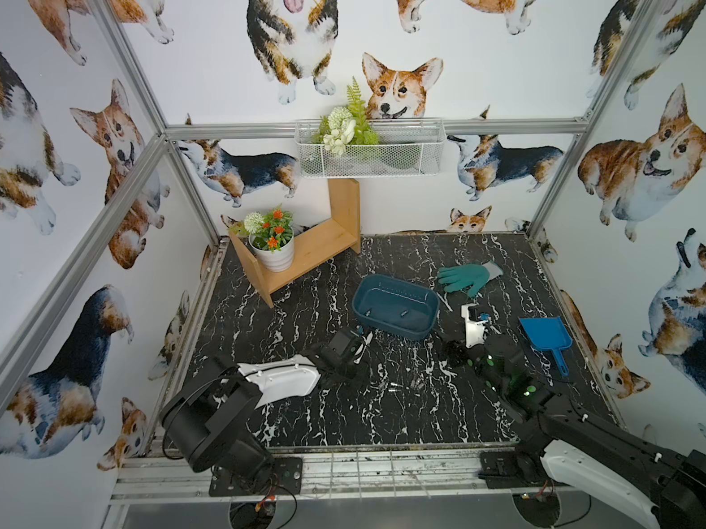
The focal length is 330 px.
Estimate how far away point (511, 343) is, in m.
0.636
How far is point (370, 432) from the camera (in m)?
0.815
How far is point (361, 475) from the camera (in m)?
0.767
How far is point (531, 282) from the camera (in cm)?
110.3
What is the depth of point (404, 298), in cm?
106.6
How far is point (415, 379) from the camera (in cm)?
89.3
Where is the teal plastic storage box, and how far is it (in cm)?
(397, 307), 105.3 cm
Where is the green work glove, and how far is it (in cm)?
(455, 278), 109.8 cm
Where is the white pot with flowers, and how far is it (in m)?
(271, 236), 0.941 m
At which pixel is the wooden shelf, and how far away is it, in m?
(315, 246), 1.138 m
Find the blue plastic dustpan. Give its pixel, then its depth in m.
(545, 333), 0.978 m
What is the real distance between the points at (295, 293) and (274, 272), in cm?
9.9
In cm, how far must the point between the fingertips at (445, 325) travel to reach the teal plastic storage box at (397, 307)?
24.0
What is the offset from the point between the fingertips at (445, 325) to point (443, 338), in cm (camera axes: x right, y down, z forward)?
-2.8, 1.2, -9.4
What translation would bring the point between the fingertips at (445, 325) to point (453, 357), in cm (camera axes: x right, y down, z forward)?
-0.7, 5.3, -9.4
